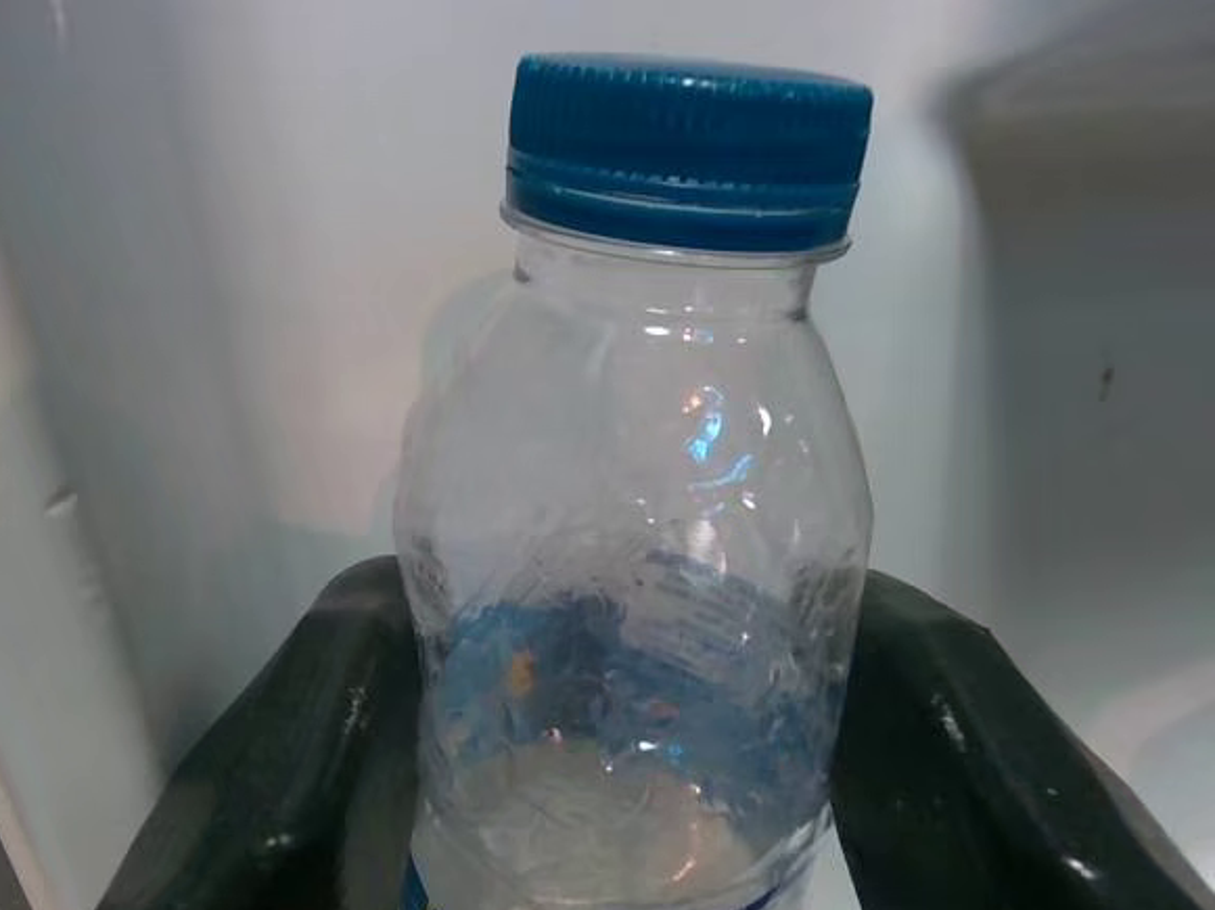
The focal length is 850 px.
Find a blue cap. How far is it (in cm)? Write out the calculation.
Position in the image: (632, 147)
Edge pixels: (511, 139), (859, 169)
Apparent size = sqrt((859 - 511)**2 + (169 - 139)**2) = 349 px
Physical size ~ 2.8 cm
Depth = focal length * physical size / apparent size = 850 * 2.8 / 349 = 6.8 cm
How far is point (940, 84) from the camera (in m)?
0.115
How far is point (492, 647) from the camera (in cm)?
8.1
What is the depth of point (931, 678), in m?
0.070
